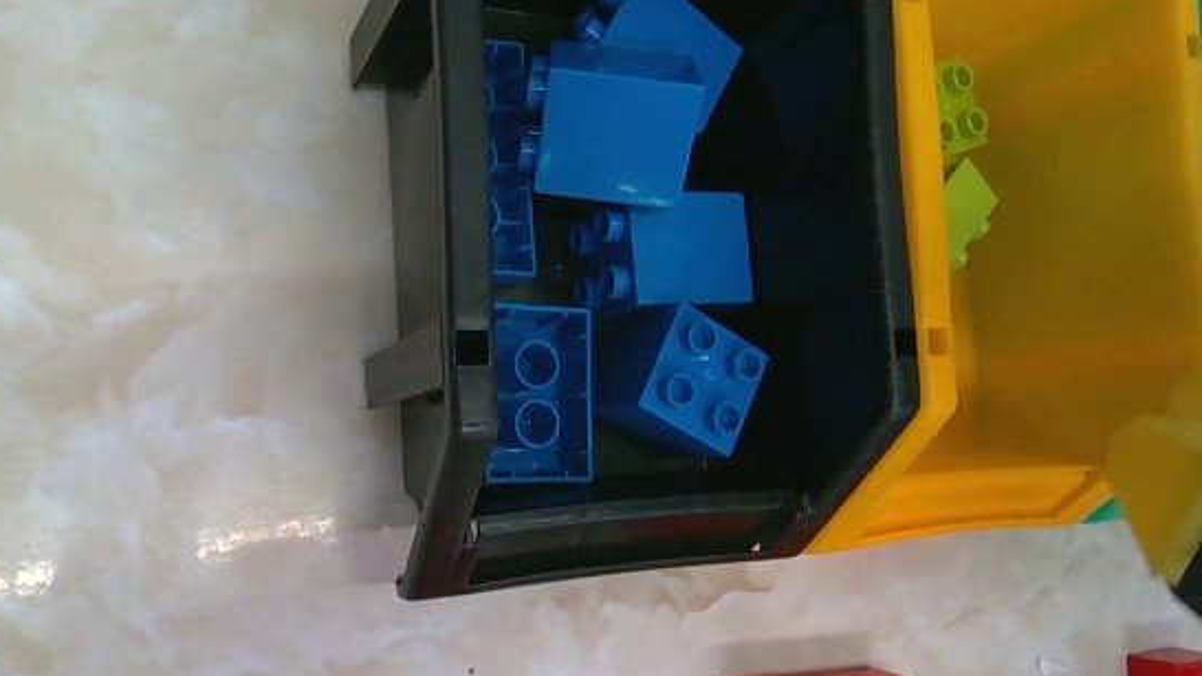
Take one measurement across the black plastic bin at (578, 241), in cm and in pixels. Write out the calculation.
True size ≈ 12.9 cm
Endpoints: (397, 254), (904, 220)
Size in the image = √((904 - 397)² + (254 - 220)²) = 508 px
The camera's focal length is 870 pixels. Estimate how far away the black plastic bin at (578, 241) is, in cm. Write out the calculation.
Distance from the camera = focal length · true size / size in the image = 870 · 12.9 / 508 = 22.1 cm
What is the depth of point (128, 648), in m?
0.219
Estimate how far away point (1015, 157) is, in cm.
30.2
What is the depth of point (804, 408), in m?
0.235
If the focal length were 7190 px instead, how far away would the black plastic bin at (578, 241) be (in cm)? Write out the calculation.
Distance from the camera = focal length · true size / size in the image = 7190 · 12.9 / 508 = 182.6 cm
